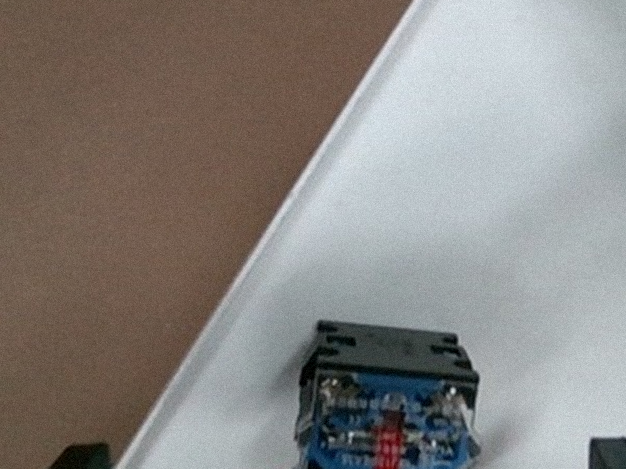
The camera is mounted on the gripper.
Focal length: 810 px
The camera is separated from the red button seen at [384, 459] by 167 millimetres.
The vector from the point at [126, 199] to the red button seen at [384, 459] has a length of 195 millimetres.
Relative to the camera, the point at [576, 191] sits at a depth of 185 millimetres.
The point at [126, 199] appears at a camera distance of 330 millimetres.
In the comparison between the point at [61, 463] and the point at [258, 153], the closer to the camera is the point at [61, 463].
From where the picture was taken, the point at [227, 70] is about 317 millimetres away.
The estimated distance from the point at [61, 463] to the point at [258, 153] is 192 millimetres.
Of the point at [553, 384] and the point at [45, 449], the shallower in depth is the point at [553, 384].
